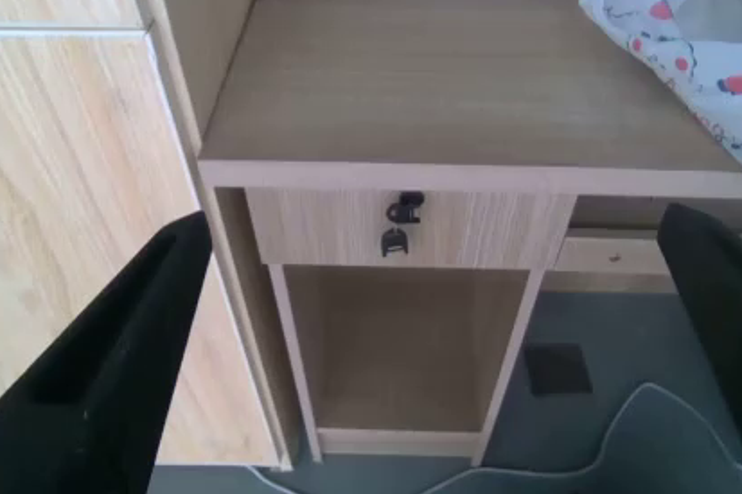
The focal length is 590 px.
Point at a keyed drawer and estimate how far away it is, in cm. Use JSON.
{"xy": [318, 227], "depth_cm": 55.0}
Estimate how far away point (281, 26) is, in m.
0.610
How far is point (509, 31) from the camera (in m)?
0.604
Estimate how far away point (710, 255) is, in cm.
11.3
